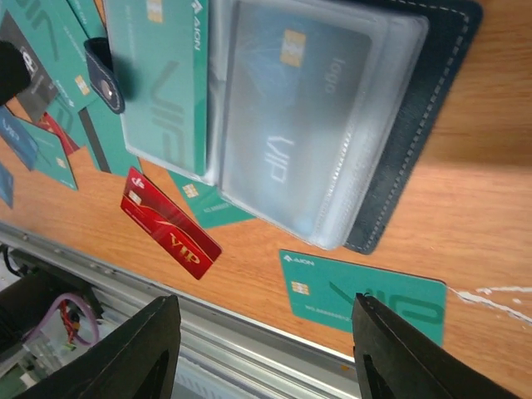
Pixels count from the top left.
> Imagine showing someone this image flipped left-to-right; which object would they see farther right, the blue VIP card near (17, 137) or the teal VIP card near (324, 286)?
The blue VIP card.
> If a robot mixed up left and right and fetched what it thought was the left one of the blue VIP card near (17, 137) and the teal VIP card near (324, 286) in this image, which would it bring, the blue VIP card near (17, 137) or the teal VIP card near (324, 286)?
The teal VIP card.
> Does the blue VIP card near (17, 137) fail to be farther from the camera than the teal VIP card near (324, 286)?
No.
